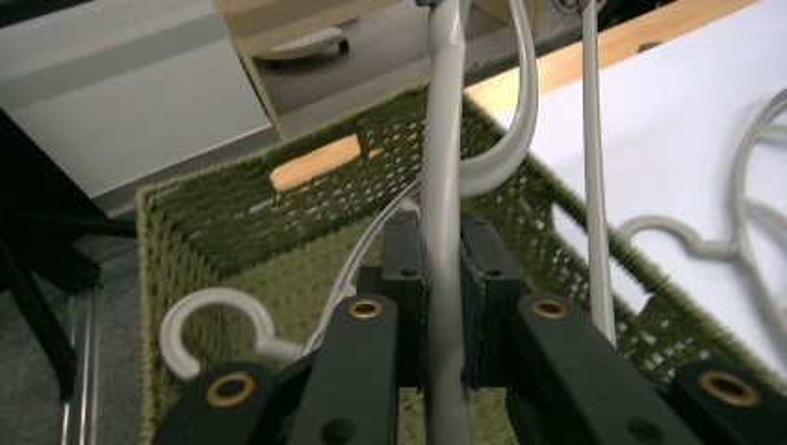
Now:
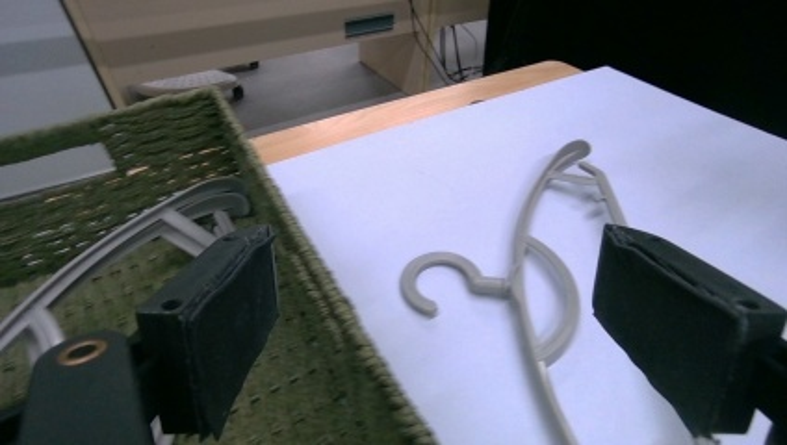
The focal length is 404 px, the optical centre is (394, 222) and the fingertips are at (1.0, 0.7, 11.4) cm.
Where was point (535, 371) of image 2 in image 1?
[779, 331]
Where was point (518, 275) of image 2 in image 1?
[744, 238]
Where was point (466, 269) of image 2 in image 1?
[683, 233]
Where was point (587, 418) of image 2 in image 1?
out of view
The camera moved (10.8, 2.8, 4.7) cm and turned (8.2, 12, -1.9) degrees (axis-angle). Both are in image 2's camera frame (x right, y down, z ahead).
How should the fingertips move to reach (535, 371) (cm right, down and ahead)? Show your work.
Same point in image 1: (779, 331)
Lens distortion: small
Corrected for the turn = (779, 331) rotated by (-8.2, -12, 1.9) degrees = (652, 384)
Disparity in x = 652 − 535 = 117 px
Pixels from centre = 652 − 394 = 258 px
Depth = (focal length × move right − pixels from centre × move ahead) ÷ disparity = (404 × 10.8 − 258 × 4.7) ÷ 117 = (4363.2 − 1212.6) ÷ 117 = 3150.6 ÷ 117 = 26.9 cm
Right of the camera = (x − centre x) × depth ÷ focal length = (535 − 394) × 26.9 ÷ 404 = 9.4 cm
Down from the camera = (y − centre y) × depth ÷ focal length = (371 − 222) × 26.9 ÷ 404 = 9.9 cm
Offset = (right, down, depth) − fingertips = (9.4, 9.9, 26.9) − (1.0, 0.7, 11.4) = (8.4, 9.2, 15.5) cm
Between the fingers? no
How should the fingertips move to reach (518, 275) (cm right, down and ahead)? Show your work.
Same point in image 1: (744, 238)
Lens distortion: small
Corrected for the turn = (744, 238) rotated by (-8.2, -12, 1.9) degrees = (620, 299)
Disparity in x = 620 − 518 = 102 px
Pixels from centre = 620 − 394 = 226 px
Depth = (focal length × move right − pixels from centre × move ahead) ÷ disparity = (404 × 10.8 − 226 × 4.7) ÷ 102 = (4363.2 − 1062.2) ÷ 102 = 3301 ÷ 102 = 32.4 cm
Right of the camera = (x − centre x) × depth ÷ focal length = (518 − 394) × 32.4 ÷ 404 = 9.9 cm
Down from the camera = (y − centre y) × depth ÷ focal length = (275 − 222) × 32.4 ÷ 404 = 4.3 cm
Offset = (right, down, depth) − fingertips = (9.9, 4.3, 32.4) − (1.0, 0.7, 11.4) = (8.9, 3.6, 21.0) cm
Between the fingers? no
